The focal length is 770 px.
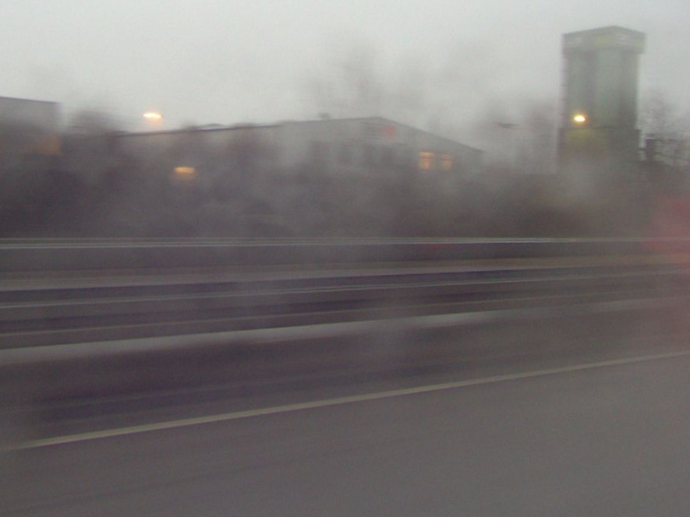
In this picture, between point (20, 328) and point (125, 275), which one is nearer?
point (20, 328)

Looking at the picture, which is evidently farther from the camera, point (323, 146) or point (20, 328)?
point (323, 146)

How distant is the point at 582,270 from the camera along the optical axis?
998 cm

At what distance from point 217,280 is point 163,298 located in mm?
1301

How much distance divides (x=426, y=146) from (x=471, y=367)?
83.6ft

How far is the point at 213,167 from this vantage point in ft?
77.5

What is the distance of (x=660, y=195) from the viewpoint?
128 ft

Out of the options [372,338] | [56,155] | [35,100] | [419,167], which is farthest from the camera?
[35,100]

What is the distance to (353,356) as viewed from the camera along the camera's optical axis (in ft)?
24.0

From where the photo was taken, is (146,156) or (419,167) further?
(419,167)

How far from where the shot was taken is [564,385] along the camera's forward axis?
681cm

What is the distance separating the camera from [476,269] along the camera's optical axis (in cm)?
945

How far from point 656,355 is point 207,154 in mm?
18072

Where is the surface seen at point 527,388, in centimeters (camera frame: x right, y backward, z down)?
(143, -662, 99)

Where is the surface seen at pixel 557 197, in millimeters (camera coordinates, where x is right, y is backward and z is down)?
(8542, -33391, -2469)

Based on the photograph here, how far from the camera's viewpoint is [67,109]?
24449mm

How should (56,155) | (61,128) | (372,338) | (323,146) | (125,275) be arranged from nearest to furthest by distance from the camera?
(125,275) < (372,338) < (56,155) < (61,128) < (323,146)

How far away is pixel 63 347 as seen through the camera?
6.31m

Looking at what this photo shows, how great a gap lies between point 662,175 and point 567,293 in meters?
40.5

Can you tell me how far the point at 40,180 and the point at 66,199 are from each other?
98 centimetres

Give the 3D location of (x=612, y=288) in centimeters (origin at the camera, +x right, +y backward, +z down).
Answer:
(326, -1034, 34)

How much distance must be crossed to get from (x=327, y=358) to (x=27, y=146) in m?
16.3

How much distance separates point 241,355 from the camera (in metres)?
7.05
